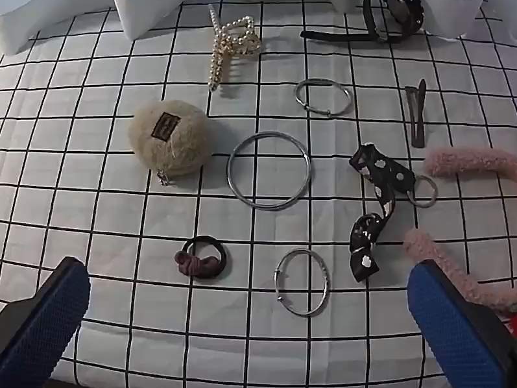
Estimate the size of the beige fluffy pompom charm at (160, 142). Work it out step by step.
True size: about 6.8 cm
Edges: (135, 155), (208, 119)
Size in pixels = sqrt((208 - 135)^2 + (155 - 119)^2) = 81 px
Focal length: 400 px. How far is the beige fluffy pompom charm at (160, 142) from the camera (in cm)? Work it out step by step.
Distance from the camera = focal length * true size / size in pixels = 400 * 6.8 / 81 = 33.6 cm
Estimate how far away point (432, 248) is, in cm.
28.3
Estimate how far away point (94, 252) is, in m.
0.32
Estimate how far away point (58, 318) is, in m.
0.09
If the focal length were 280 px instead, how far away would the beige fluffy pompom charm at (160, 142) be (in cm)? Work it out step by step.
Distance from the camera = focal length * true size / size in pixels = 280 * 6.8 / 81 = 23.5 cm
